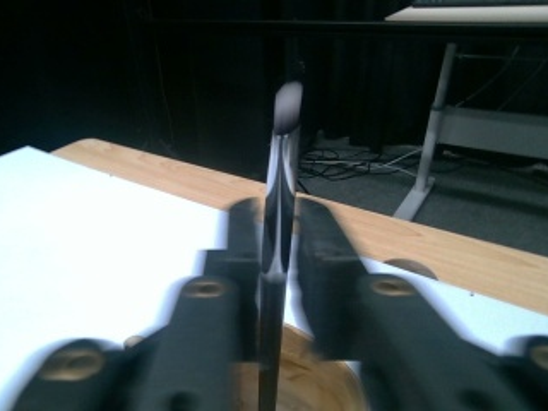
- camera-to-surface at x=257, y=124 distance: 5.0 feet
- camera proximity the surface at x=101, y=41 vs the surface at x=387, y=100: the surface at x=101, y=41
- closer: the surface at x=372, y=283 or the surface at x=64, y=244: the surface at x=372, y=283
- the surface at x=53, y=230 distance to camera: 1.2 feet
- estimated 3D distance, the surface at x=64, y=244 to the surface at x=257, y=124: 4.1 feet
